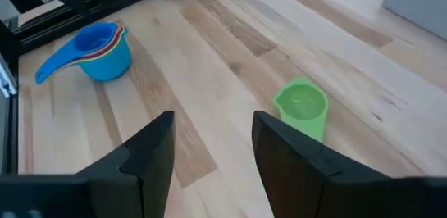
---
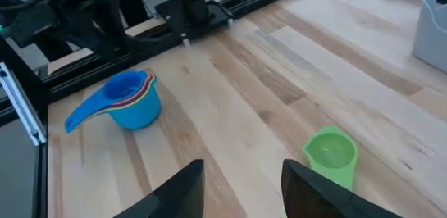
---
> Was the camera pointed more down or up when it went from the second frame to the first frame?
down
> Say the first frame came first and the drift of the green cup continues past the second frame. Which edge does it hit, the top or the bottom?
the bottom
